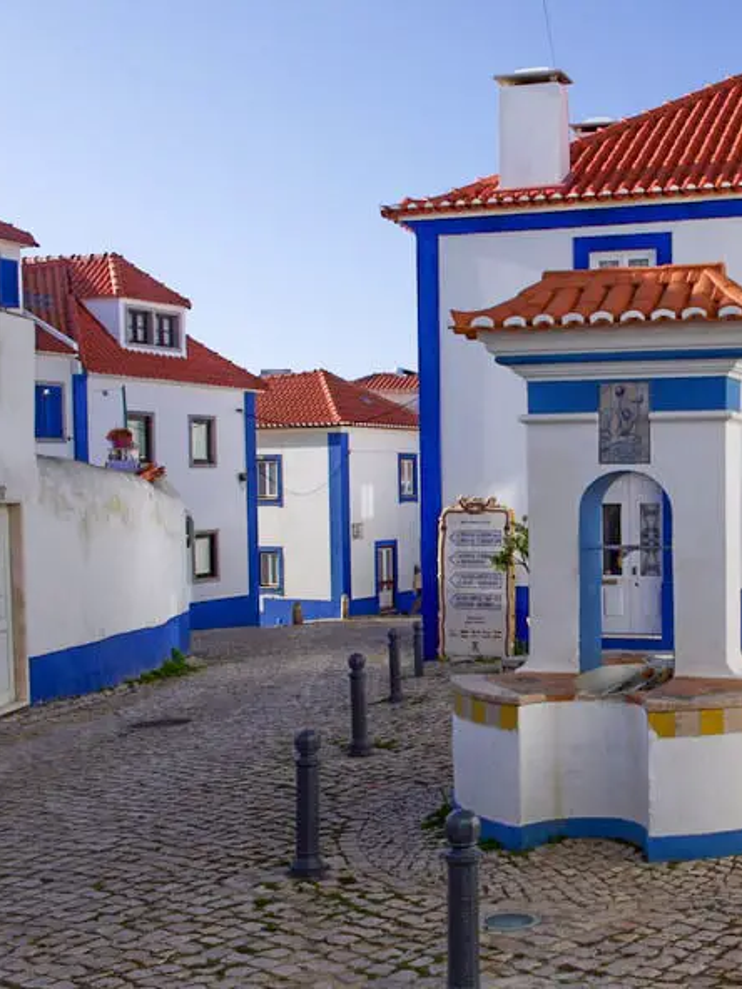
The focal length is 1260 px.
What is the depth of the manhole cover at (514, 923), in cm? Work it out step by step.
Endpoints: (484, 923), (537, 921)
Real span: about 26.5 cm
Apparent span = sqrt((537 - 484)^2 + (923 - 921)^2) = 53 px
Depth = focal length * real span / apparent span = 1260 * 26.5 / 53 = 630.0 cm
